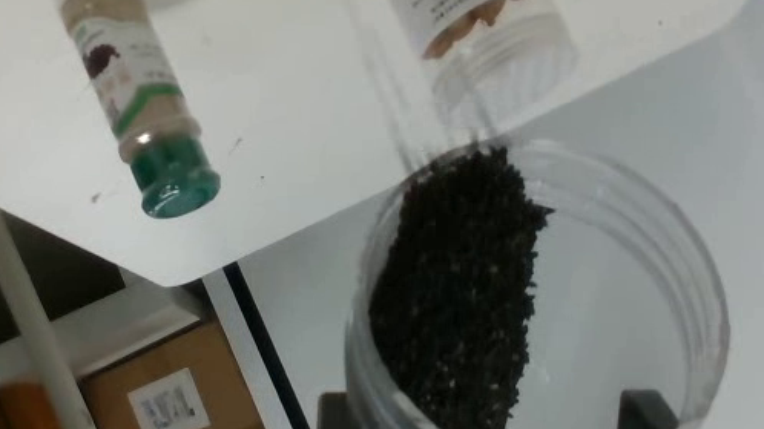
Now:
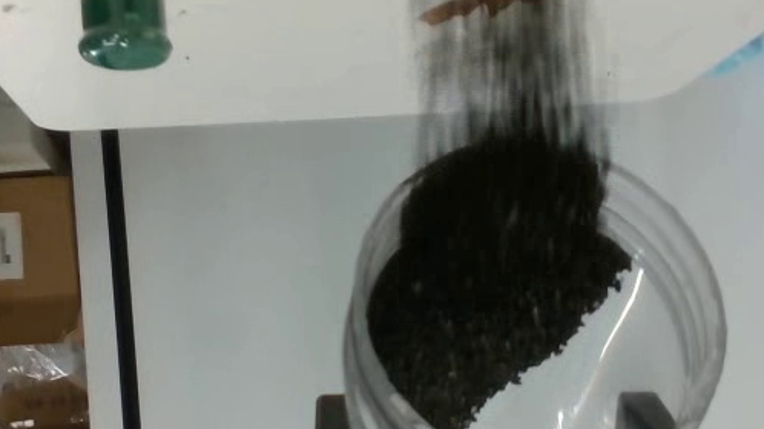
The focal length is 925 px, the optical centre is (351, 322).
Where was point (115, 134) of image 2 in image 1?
[236, 266]
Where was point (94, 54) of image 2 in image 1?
[157, 209]
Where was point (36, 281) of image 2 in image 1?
[220, 422]
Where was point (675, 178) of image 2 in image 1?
out of view
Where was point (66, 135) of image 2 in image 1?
[199, 284]
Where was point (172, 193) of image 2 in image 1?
[306, 299]
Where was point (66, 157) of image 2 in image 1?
[208, 303]
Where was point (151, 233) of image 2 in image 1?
[300, 342]
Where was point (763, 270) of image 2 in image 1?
out of view
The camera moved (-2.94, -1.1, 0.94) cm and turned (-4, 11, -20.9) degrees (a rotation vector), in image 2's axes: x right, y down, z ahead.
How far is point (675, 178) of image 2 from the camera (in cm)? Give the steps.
Same point in image 1: out of view, so can't triangulate
Depth ≈ 111.4 cm
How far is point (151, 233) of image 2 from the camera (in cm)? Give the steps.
Same point in image 1: (300, 342)
Lens distortion: small
Without the rotation = (300, 342) rotated by (4, -11, 20.9) degrees = (129, 225)
Shift in x = 129 - 151 = -22 px
Pixels from centre = 129 - 351 = -222 px
Depth = (focal length * move right - pixels from centre * move ahead) / shift = (925 * (-2.94) - (-222) * 0.94) / (-22) = (-2719.5 - (-208.68)) / (-22) = -2510.82 / (-22) = 114.1 cm
